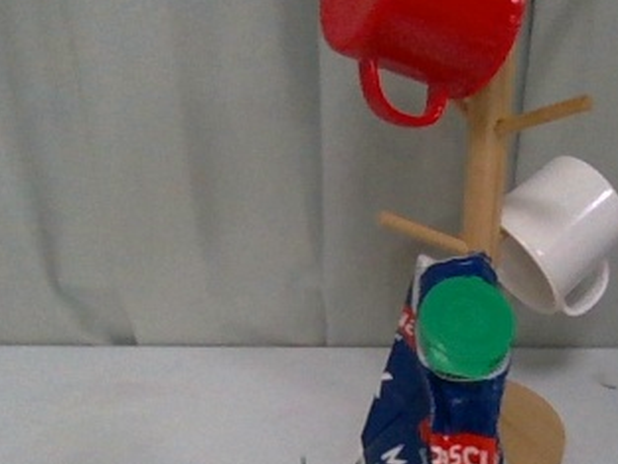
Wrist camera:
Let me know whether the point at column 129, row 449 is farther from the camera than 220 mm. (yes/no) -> yes
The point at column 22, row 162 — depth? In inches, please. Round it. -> The camera is 21 in from the point at column 22, row 162.
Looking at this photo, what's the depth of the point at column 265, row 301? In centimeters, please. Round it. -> It's 58 cm away.
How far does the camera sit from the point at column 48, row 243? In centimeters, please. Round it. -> Roughly 57 cm.
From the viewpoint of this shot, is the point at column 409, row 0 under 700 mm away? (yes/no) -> yes
